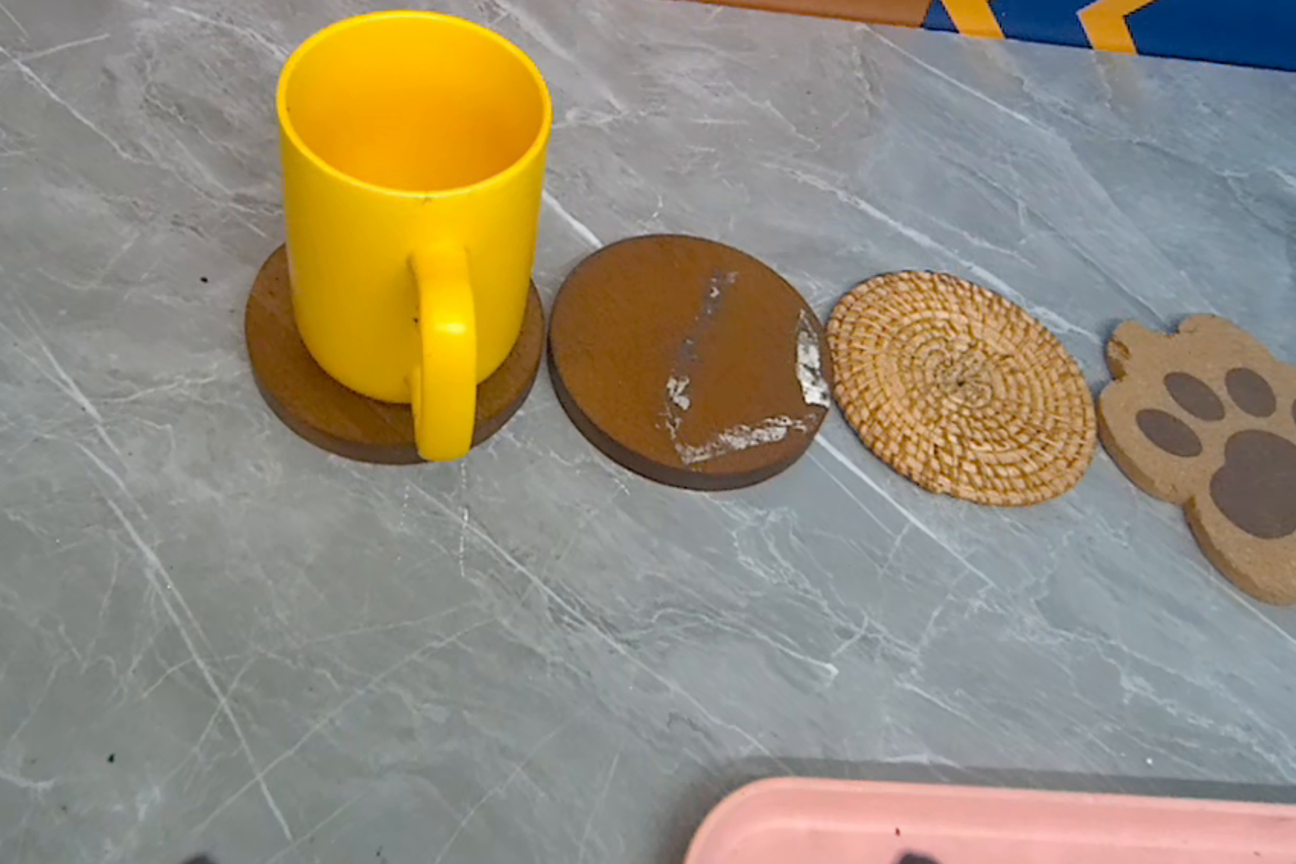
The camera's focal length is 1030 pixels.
Set the gripper width for the bare dark brown coaster located at <690, 385>: how wide is it?
a) 0.167 m b) 0.104 m
b)
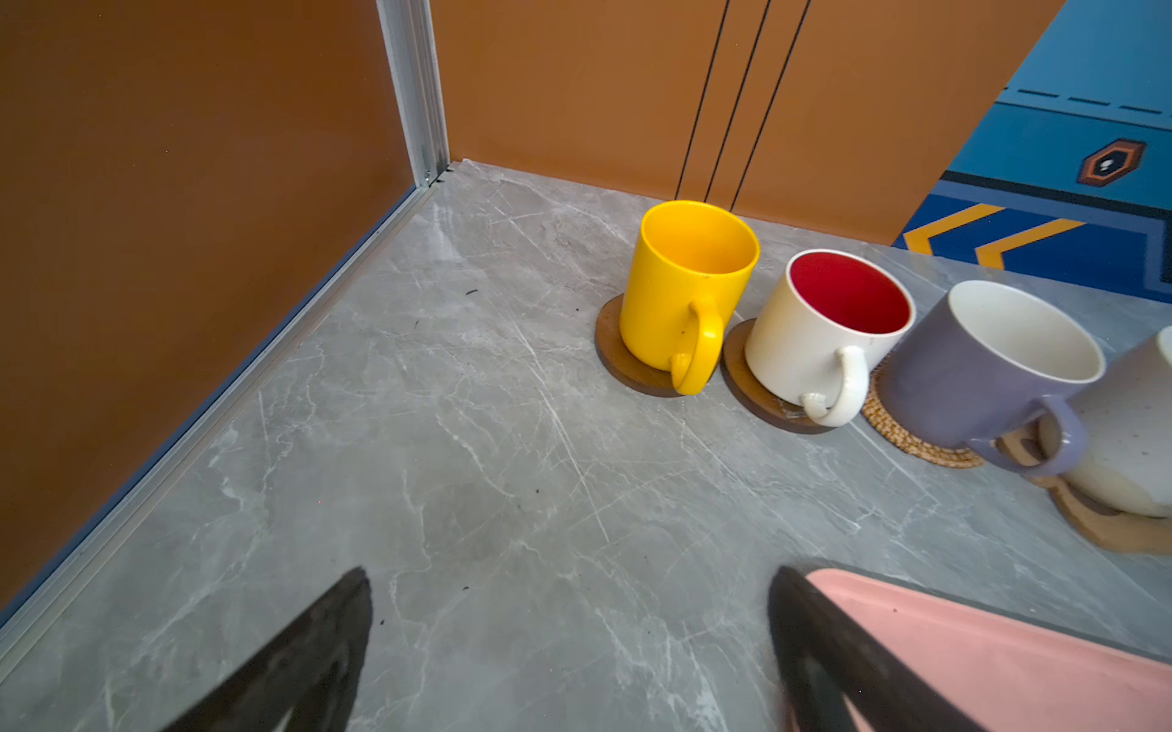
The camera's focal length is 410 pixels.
Set the gripper width for the yellow cup located at <698, 250>: how wide is it?
a) 0.107 m b) 0.051 m c) 0.074 m
c)
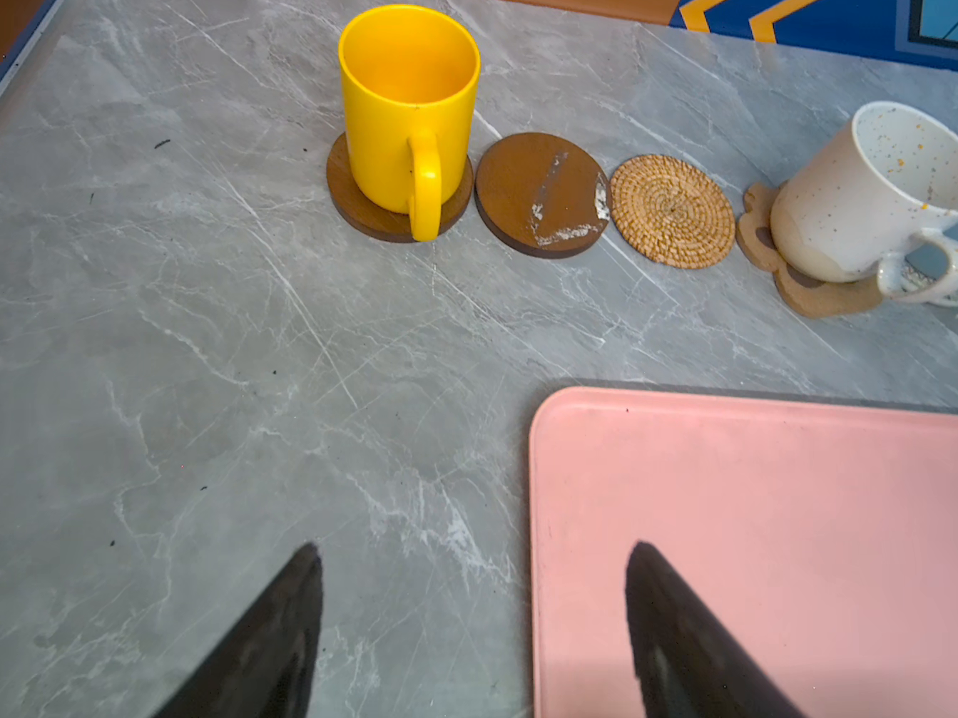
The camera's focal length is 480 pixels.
Set the gripper width for the dark brown disc located at <543, 198>: how wide is it?
a) 0.072 m b) 0.238 m c) 0.160 m d) 0.107 m
d)
